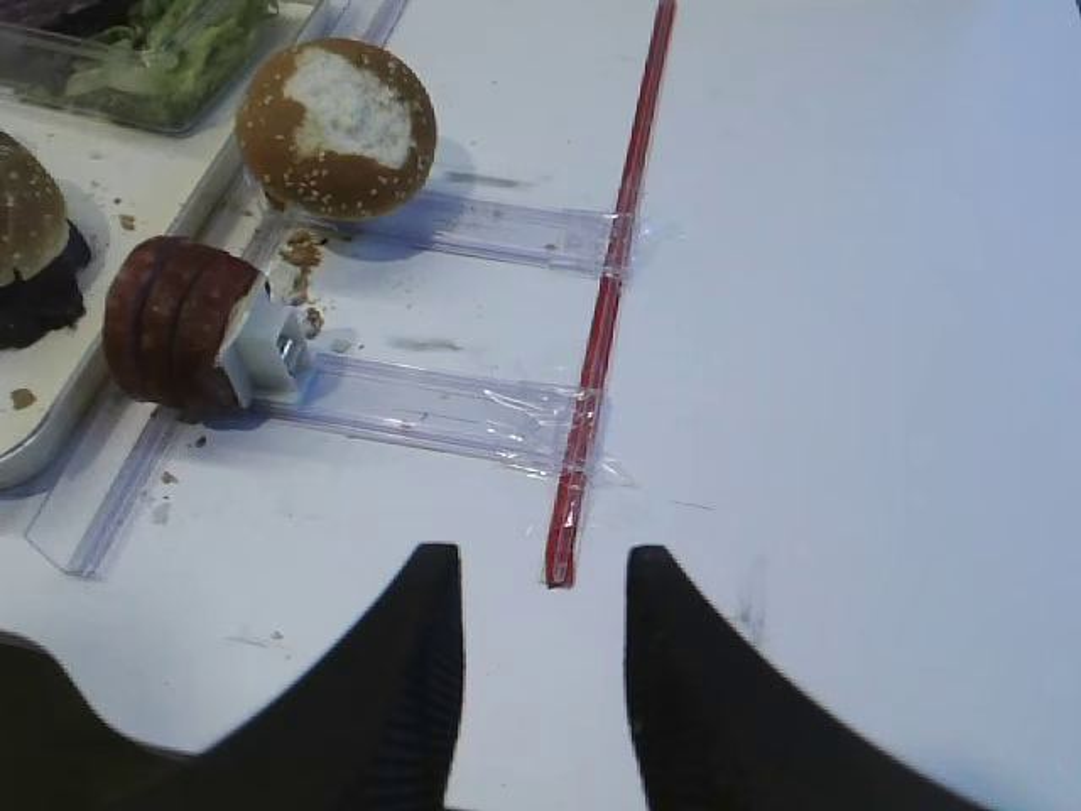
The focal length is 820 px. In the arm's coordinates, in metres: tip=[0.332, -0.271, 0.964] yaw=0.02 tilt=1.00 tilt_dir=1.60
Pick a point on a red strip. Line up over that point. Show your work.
Red strip: pixel (564, 524)
Spot straight below the gripper: (547, 803)
Gap right in the picture: about 0.007 m
Gap up in the picture: about 0.094 m
Picture right, in the arm's axes = (cos(yaw), sin(yaw)) = (cos(0.02), sin(0.02)) = (1.000, 0.020)
Picture up, in the arm's axes = (-sin(yaw), cos(yaw)) = (-0.020, 1.000)
Move = gap right * picture right + gap up * picture up = 0.007 * (1.000, 0.020) + 0.094 * (-0.020, 1.000) = (0.005, 0.094) m
Goal = tip + move = (0.332, -0.271) + (0.005, 0.094) = (0.337, -0.177) m
Length of the move = sqrt(0.005^2 + 0.094^2) = 0.094 m
Already lined up (within 0.02 m)? 0.094 >= 0.02, so no
